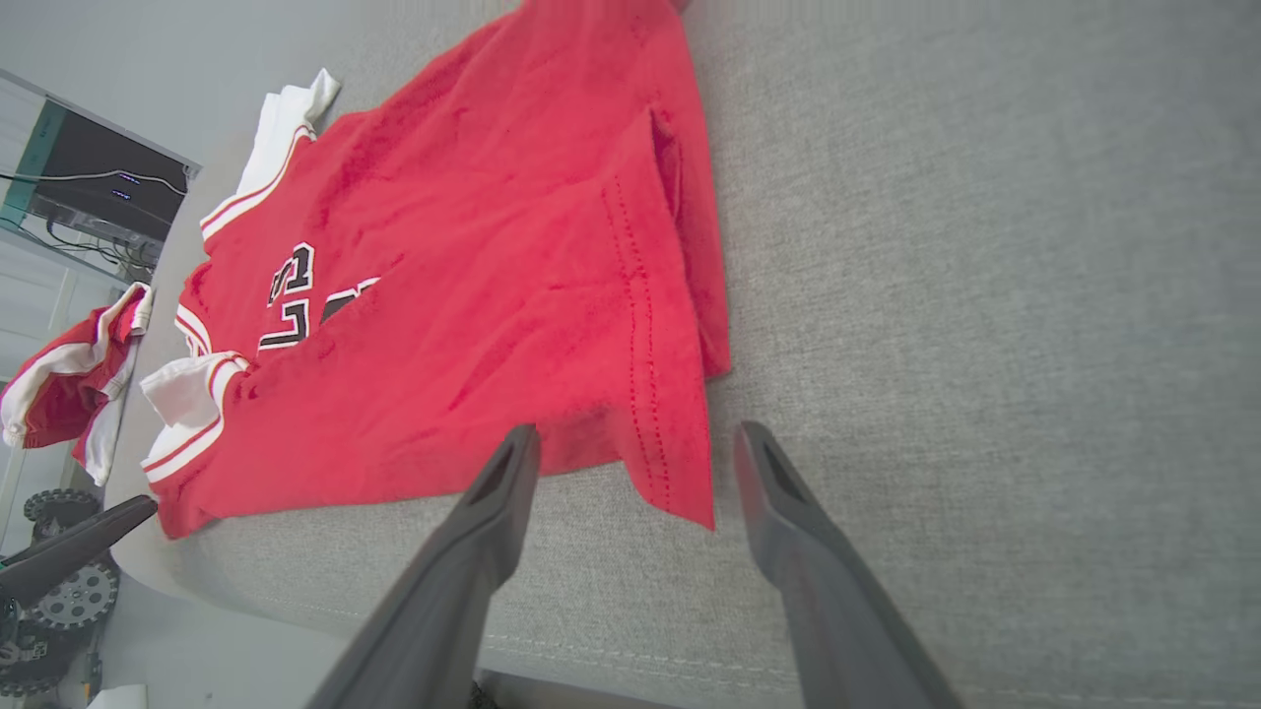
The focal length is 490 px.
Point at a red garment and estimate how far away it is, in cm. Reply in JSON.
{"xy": [453, 289], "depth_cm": 18.7}
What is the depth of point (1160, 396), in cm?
8.9
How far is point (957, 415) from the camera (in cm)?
10.5
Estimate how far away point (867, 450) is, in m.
0.113
